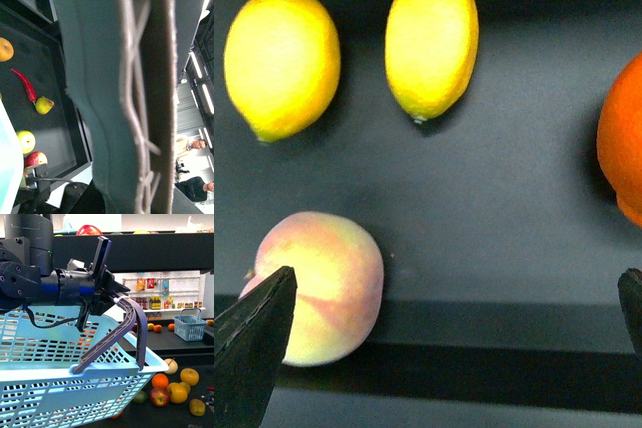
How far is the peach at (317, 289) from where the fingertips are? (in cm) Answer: That's about 10.9 centimeters.
